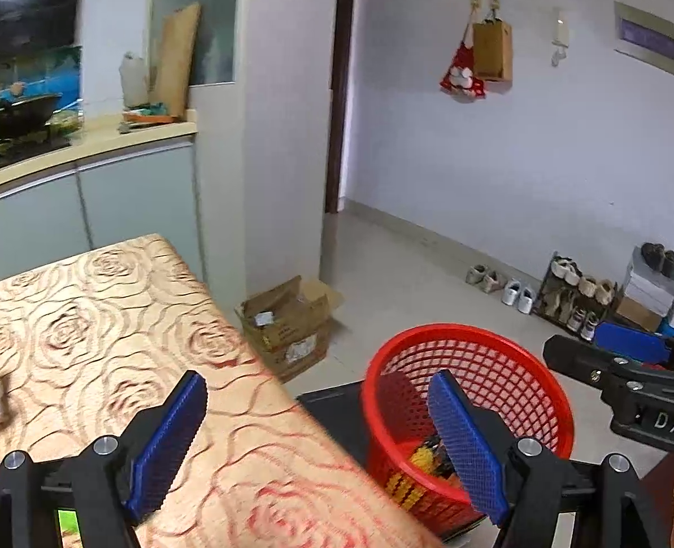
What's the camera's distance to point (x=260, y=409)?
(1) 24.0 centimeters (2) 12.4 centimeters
(1)
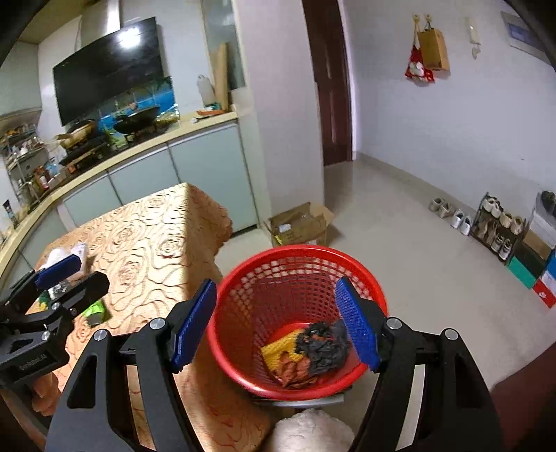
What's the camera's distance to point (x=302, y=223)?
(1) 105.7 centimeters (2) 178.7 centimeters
(1)
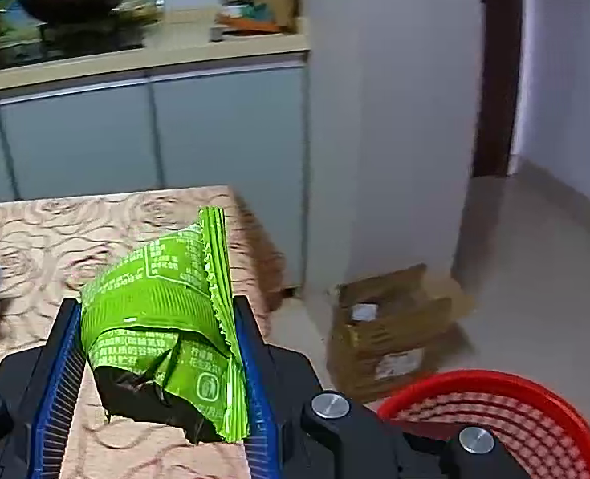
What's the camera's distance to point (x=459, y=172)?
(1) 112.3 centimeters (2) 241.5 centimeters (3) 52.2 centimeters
(1)
